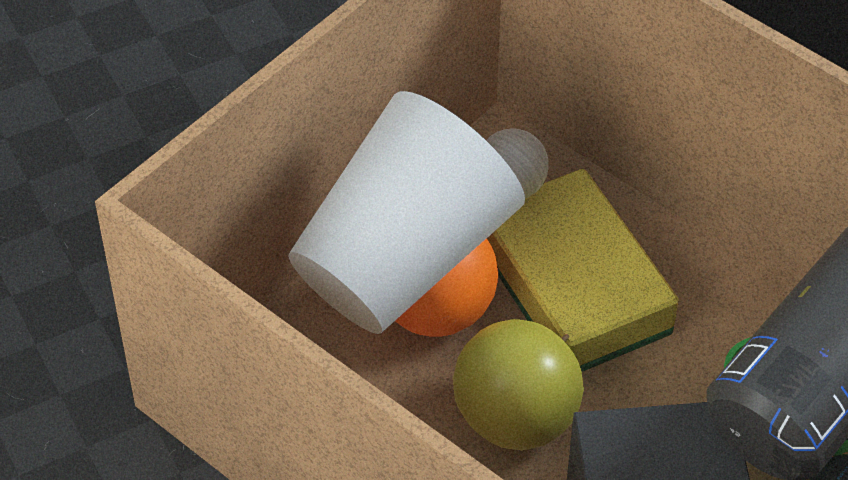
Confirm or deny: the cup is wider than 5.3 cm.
Yep
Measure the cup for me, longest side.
Probably 11.7 cm.
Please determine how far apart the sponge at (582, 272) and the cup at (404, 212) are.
~14.6 cm
